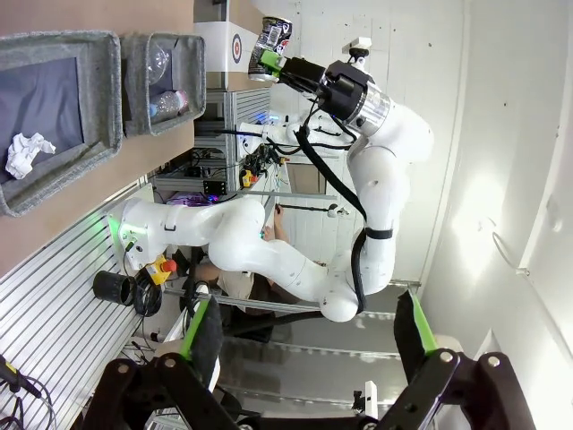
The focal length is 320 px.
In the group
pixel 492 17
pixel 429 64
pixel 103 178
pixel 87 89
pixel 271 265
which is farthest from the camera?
pixel 429 64

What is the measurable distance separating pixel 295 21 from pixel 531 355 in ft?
11.69

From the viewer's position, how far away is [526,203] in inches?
70.75

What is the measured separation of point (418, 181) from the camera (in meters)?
3.43

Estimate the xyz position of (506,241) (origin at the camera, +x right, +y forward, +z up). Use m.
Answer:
(1.595, 2.036, -0.151)

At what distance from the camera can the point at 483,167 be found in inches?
98.55

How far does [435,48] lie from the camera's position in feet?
9.06

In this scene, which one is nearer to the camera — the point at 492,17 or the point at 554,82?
the point at 554,82

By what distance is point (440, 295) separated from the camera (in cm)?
326.7

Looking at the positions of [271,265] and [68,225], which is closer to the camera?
[68,225]

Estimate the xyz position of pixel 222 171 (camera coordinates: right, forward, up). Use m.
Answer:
(-0.544, 2.548, 0.396)

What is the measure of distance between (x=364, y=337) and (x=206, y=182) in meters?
2.43

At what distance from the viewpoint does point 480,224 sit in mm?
2510

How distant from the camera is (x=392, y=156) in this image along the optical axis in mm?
553

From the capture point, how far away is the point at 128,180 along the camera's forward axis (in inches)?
26.03

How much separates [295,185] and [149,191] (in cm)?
204.0

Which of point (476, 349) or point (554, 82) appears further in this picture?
point (476, 349)

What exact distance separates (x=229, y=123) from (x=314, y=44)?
6.103ft

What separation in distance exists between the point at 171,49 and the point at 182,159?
5.339ft

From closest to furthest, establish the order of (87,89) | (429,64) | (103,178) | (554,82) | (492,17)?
(87,89), (103,178), (554,82), (492,17), (429,64)

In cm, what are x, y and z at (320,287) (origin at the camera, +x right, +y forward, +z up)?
(7.1, 77.2, -15.9)

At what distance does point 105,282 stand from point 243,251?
0.38 meters

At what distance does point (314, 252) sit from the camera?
406.2cm
